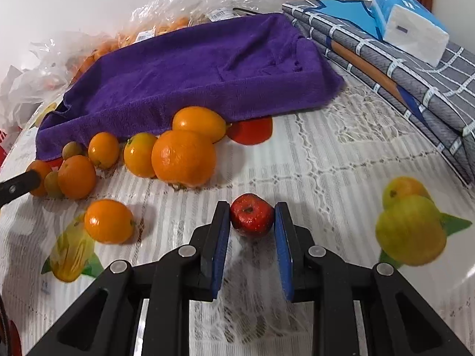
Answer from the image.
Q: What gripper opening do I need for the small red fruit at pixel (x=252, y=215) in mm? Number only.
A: 23
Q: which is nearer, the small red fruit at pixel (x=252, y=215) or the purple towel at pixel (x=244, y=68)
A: small red fruit
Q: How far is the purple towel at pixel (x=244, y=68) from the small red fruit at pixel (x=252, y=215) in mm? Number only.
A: 182
